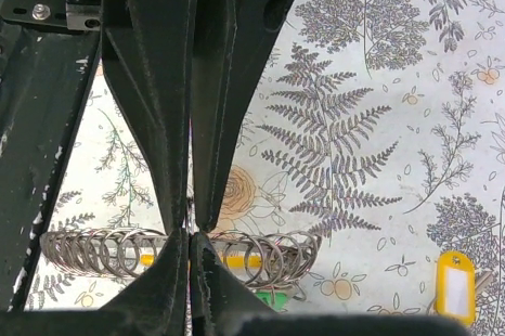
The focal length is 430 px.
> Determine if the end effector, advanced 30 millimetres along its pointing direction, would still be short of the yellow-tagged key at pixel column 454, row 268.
Yes.
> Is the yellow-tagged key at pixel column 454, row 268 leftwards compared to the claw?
No.
